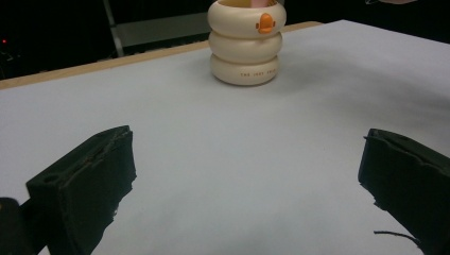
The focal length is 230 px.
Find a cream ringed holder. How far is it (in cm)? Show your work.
Location: (247, 41)
Edge pixels: (209, 43), (281, 43)
Apparent span = 281 - 209 = 72 px
Real span ≈ 9.5 cm
Distance = focal length × real span / apparent span = 230 × 9.5 / 72 = 30.3 cm
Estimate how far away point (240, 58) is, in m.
0.293
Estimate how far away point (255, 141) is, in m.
0.230
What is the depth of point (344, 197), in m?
0.179
